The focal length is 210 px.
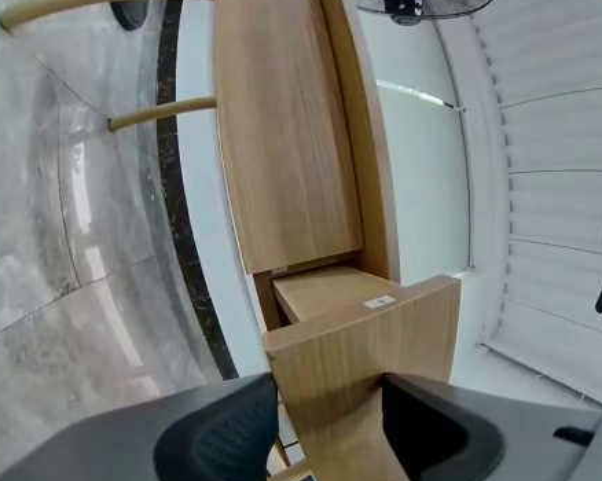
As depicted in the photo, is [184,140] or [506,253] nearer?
[184,140]

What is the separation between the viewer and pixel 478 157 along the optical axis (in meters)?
1.88

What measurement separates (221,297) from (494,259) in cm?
285.2

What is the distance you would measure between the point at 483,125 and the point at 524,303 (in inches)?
87.68

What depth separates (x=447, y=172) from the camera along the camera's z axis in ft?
6.09

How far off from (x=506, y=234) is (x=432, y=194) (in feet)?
3.92

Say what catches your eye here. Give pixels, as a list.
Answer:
- small label (375, 301)

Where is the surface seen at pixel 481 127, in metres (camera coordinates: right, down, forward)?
(2.028, -1.431, 1.781)

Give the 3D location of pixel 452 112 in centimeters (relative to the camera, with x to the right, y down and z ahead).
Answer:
(164.9, -154.8, 184.6)

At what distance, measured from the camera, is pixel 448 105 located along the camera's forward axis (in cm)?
184.1

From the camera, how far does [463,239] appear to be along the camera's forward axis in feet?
6.73

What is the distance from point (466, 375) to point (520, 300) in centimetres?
124.0

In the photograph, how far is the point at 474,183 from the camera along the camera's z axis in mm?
1982

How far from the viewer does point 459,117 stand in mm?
1903

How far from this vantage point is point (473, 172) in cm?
198.1

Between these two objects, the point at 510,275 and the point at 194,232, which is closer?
the point at 194,232

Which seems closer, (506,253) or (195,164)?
(195,164)

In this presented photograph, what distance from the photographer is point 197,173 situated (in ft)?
4.29
